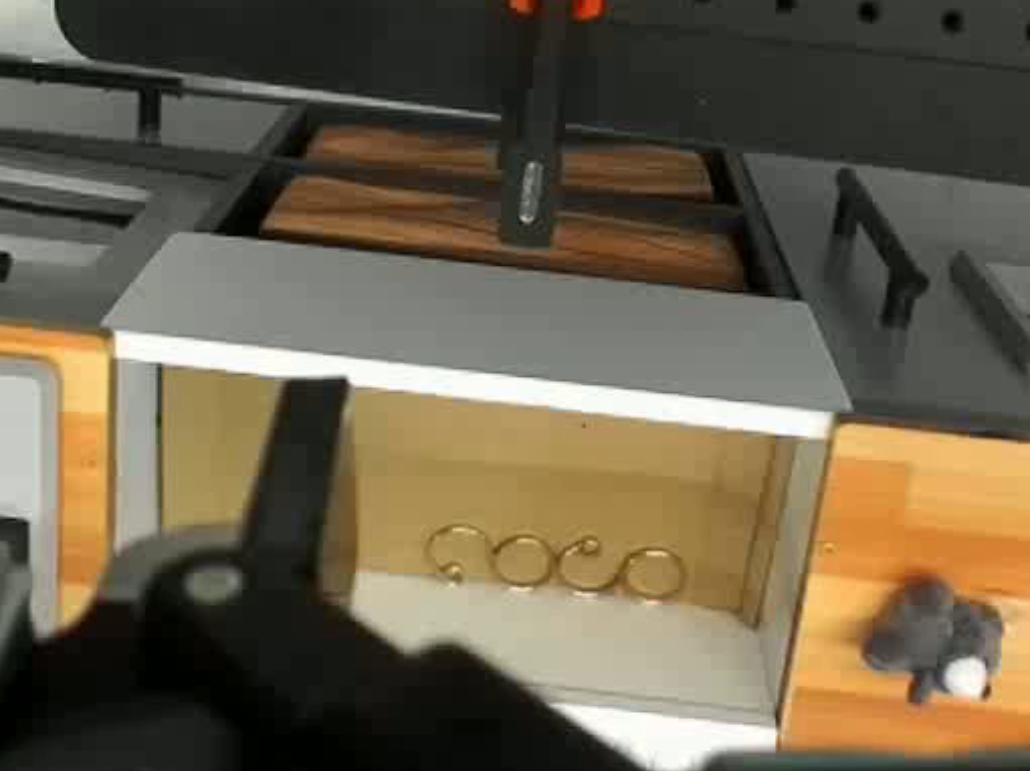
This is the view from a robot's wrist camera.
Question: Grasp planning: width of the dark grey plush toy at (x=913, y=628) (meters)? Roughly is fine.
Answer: I'd put it at 0.06 m.

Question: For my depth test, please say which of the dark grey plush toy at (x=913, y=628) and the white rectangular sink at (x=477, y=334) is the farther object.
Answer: It's the white rectangular sink.

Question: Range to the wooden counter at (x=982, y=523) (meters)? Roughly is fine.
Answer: About 0.65 m.

